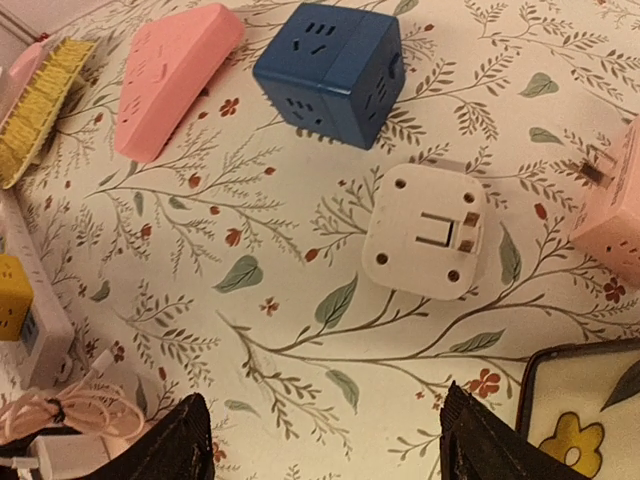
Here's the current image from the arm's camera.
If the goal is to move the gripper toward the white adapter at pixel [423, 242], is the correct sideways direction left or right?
right
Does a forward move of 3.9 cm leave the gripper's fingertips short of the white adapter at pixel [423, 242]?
yes
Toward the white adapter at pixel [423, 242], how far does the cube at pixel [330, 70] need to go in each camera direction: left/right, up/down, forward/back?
right by 4.5 cm, then down by 8.0 cm, then forward by 1.4 cm
